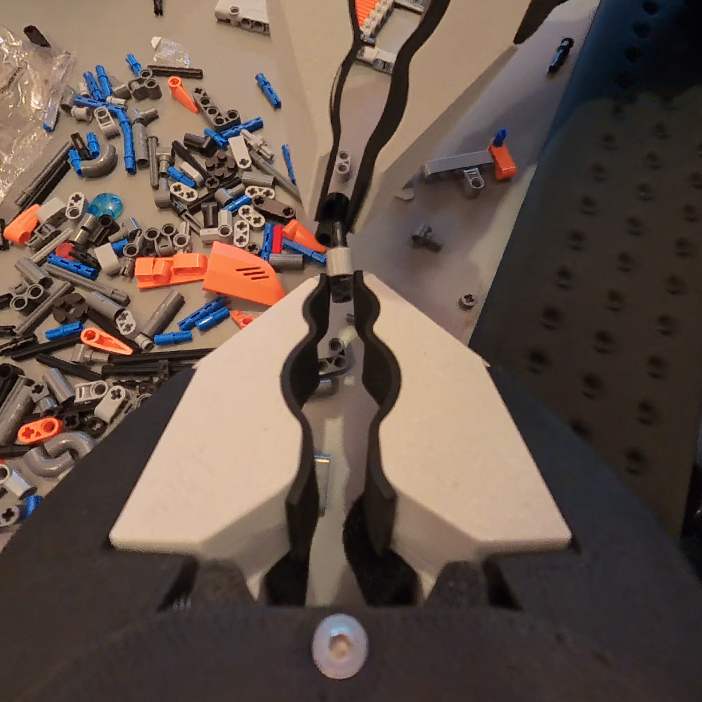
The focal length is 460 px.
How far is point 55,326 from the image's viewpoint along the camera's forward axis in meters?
0.211

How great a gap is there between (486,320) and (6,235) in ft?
0.759

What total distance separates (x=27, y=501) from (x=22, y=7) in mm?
293

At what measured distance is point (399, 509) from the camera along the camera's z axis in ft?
0.229

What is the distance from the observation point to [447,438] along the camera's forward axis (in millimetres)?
80

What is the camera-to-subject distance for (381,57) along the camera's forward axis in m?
0.261

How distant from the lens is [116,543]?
64 millimetres

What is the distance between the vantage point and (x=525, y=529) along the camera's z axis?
0.218 ft

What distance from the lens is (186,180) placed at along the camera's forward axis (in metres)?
0.233

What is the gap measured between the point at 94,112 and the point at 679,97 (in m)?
0.320

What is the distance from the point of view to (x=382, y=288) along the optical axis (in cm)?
12.1

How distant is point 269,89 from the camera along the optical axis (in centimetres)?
25.3

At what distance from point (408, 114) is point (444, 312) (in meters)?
0.121

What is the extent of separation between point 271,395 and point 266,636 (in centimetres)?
4.3

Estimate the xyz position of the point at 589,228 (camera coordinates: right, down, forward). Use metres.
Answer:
(0.113, -0.059, 0.217)

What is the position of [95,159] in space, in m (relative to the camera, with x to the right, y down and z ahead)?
(-0.131, -0.099, 0.230)

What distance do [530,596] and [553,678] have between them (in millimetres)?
11

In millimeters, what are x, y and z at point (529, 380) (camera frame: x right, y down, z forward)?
(75, 11, 194)
